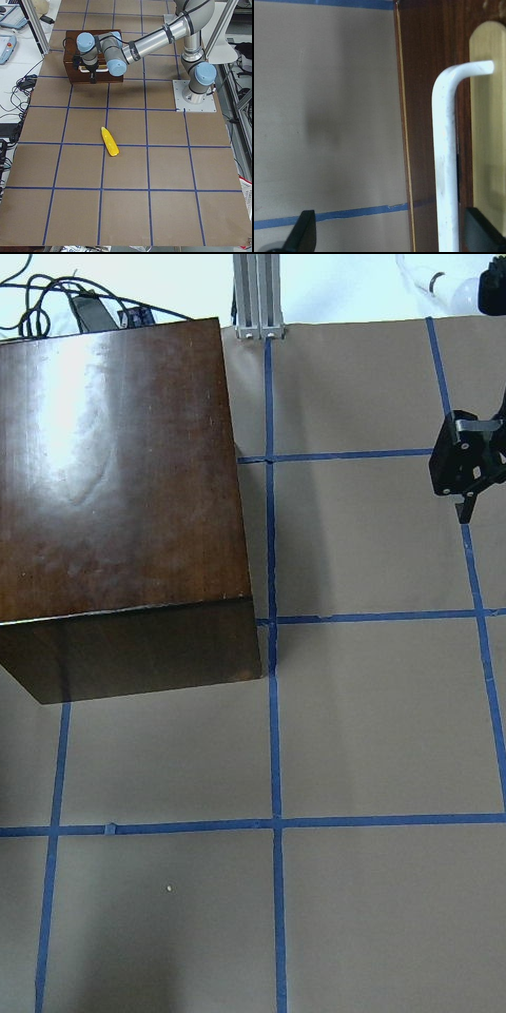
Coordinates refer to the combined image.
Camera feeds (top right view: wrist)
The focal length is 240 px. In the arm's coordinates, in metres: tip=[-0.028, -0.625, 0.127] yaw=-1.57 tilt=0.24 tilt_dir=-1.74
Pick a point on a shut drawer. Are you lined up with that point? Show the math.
Shut drawer: pixel (425, 105)
Spot straight below the gripper: (353, 159)
Offset right in the picture ≈ 0.061 m
Offset up in the picture ≈ 0.067 m
Picture right, in the arm's axes = (cos(yaw), sin(yaw)) = (cos(-1.57), sin(-1.57)) = (0.001, -1.000)
Picture up, in the arm's axes = (-sin(yaw), cos(yaw)) = (1.000, 0.001)
Move = offset right · picture right + offset up · picture up = 0.061 · (0.001, -1.000) + 0.067 · (1.000, 0.001) = (0.067, -0.061) m
Goal = tip + move = (-0.028, -0.625) + (0.067, -0.061) = (0.039, -0.686) m
Length of the move = √(0.067² + (-0.061)²) = 0.091 m
Lined up (within 0.02 m)? 0.091 ≥ 0.02, so no
